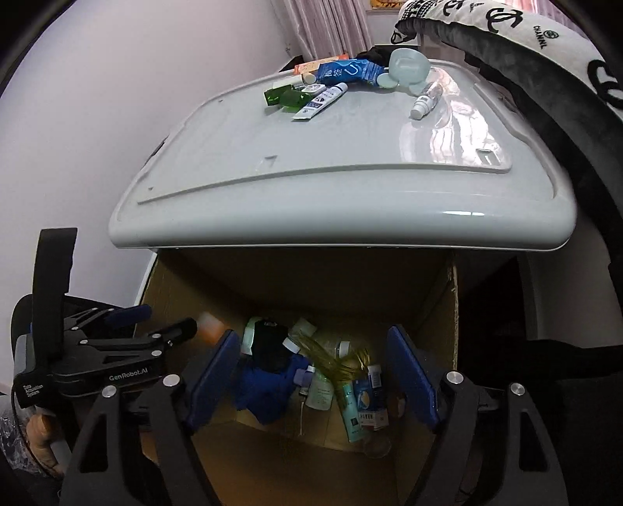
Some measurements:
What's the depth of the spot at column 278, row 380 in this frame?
41.0 centimetres
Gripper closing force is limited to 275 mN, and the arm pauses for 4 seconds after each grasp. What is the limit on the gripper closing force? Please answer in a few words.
275 mN
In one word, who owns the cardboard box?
Unknown
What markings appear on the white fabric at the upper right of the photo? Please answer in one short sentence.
The white fabric bears black anchor-like symbols.
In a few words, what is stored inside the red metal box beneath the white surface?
The box is brown cardboard, not red metal.
